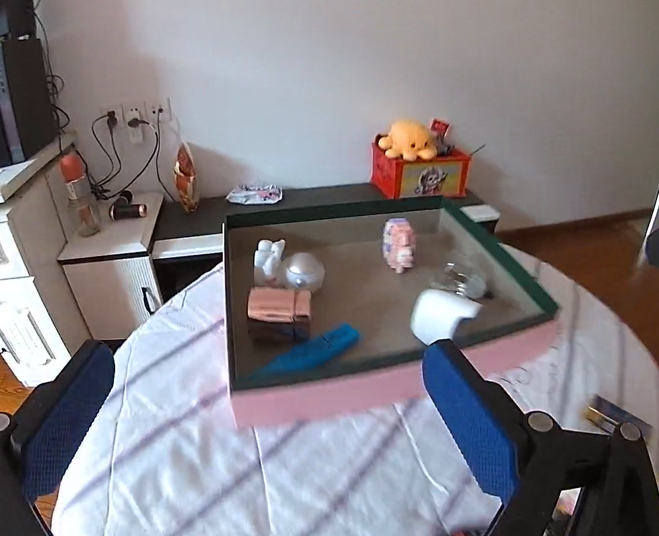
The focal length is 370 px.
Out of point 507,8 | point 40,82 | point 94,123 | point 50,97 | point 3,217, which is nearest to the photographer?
point 3,217

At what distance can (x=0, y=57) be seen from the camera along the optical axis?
57.0 centimetres

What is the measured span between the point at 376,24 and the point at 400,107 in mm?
334

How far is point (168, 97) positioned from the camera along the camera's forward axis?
3.570ft

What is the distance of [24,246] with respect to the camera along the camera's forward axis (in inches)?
28.22

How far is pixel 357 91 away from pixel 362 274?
106.6cm

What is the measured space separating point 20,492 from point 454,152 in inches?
59.12

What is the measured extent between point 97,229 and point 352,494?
3.667 ft

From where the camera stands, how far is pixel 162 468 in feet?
0.706

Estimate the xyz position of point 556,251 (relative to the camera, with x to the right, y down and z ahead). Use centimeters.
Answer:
(129.7, -6.0, 183.1)

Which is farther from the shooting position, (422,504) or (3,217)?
(3,217)

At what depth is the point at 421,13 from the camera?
3.771ft

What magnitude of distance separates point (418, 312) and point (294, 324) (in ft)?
0.353

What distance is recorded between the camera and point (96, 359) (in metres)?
0.087

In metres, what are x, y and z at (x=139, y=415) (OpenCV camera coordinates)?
(-0.143, 0.120, 0.249)

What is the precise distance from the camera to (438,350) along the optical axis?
105mm

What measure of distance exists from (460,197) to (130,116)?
49.19 inches

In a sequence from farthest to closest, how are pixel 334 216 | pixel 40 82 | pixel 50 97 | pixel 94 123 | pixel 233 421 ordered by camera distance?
pixel 94 123, pixel 50 97, pixel 40 82, pixel 334 216, pixel 233 421

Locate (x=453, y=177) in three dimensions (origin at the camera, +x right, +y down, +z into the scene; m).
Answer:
(0.474, -0.324, 1.319)

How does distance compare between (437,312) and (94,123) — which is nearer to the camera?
(437,312)

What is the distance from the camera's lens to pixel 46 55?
84.1cm

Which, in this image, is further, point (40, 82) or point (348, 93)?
point (348, 93)

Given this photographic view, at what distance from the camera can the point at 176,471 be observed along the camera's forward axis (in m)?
0.215
